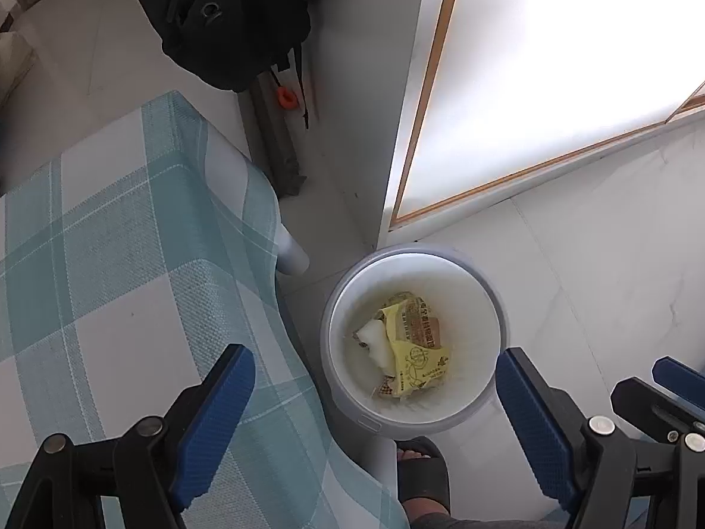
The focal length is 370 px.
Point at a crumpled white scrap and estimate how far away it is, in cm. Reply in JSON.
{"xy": [373, 336], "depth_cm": 49.8}
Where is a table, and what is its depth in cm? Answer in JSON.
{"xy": [76, 281], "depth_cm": 16.6}
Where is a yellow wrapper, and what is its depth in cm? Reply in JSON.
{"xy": [418, 359], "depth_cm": 51.1}
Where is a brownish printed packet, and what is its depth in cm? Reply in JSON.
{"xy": [421, 323], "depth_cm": 53.2}
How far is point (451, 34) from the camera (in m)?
0.204
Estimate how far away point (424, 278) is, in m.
0.468
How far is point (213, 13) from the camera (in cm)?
23.7
